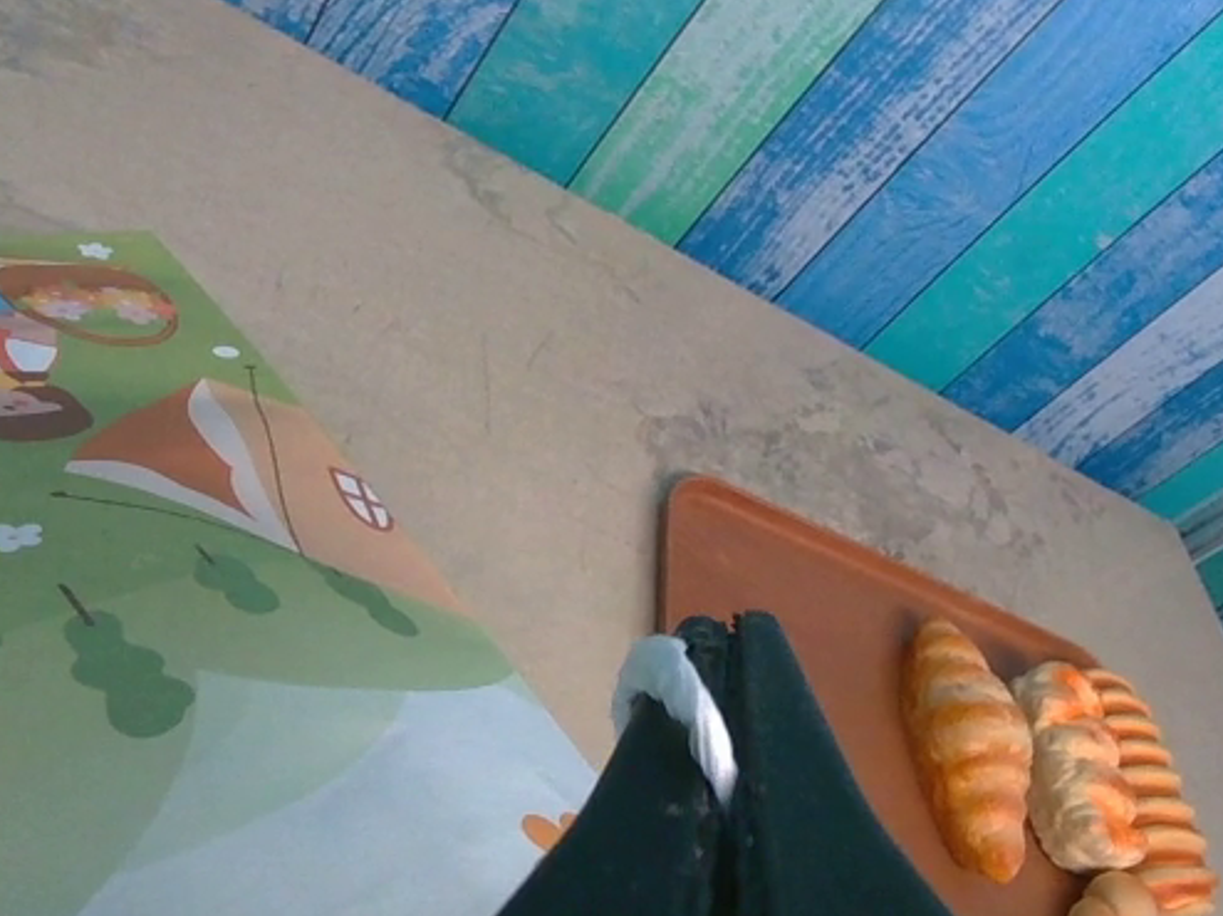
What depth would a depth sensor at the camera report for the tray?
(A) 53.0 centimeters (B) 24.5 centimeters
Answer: A
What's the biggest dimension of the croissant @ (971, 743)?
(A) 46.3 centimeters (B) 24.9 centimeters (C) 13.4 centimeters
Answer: C
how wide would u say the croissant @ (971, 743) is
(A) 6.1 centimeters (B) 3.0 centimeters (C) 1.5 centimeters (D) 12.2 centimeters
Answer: A
